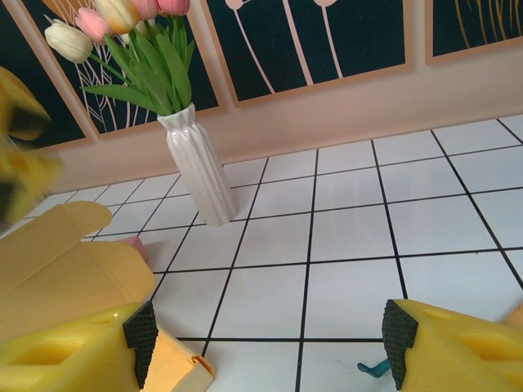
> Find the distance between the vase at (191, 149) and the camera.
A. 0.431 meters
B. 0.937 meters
A.
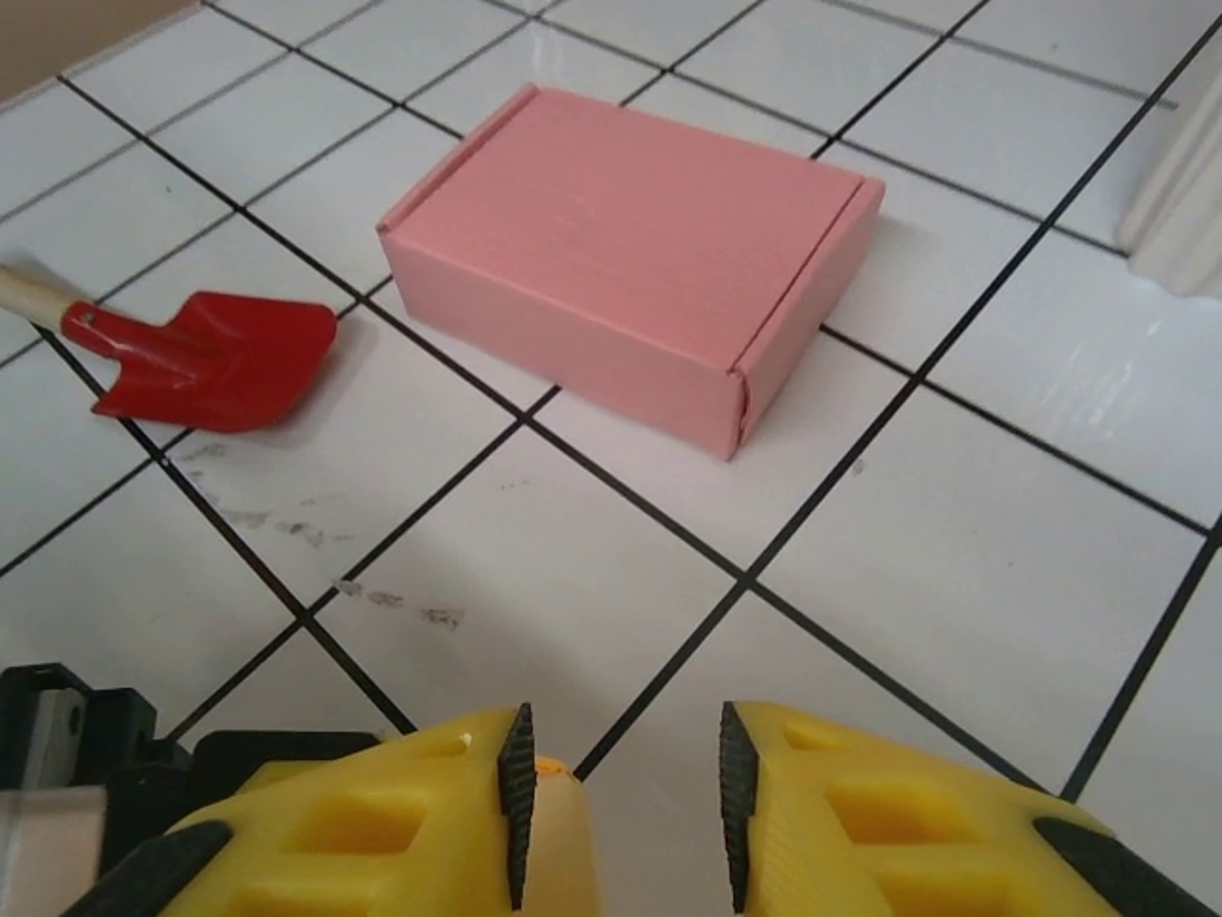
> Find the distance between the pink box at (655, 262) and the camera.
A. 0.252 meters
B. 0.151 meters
A.
